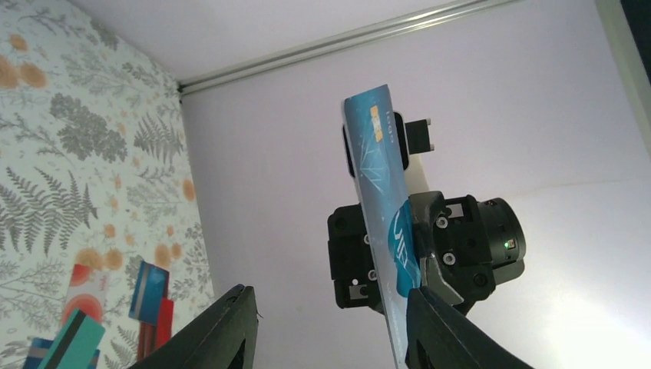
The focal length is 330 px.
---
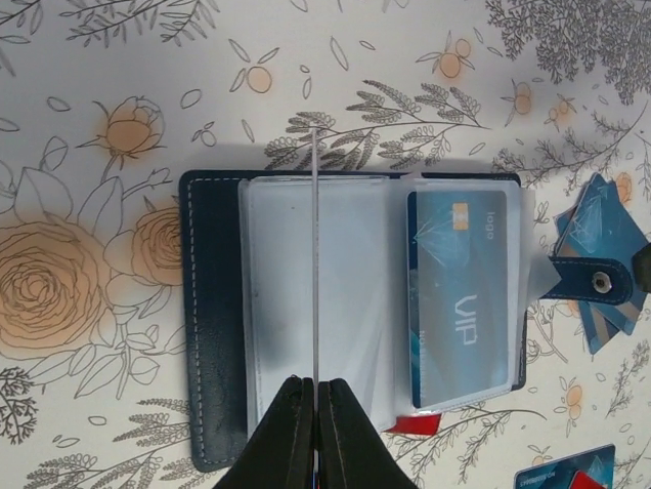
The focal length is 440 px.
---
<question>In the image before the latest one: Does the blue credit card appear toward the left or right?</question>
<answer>left</answer>
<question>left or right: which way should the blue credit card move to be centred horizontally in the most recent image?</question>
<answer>left</answer>
